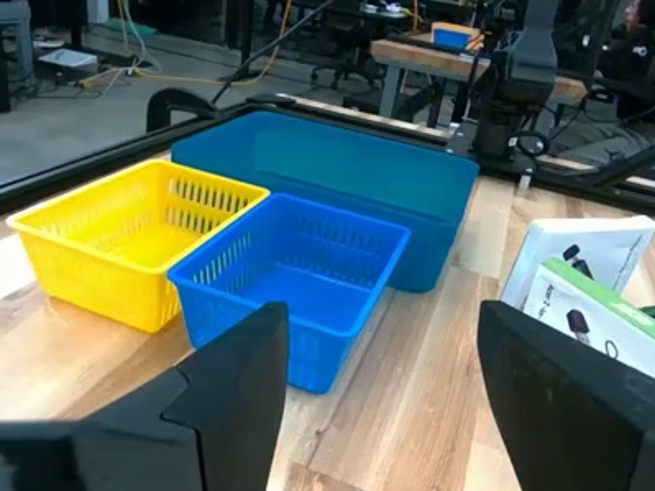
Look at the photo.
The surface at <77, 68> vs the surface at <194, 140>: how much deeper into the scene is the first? 3117 millimetres
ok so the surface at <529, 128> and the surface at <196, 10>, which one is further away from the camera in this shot the surface at <196, 10>
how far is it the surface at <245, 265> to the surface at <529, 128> 508 millimetres
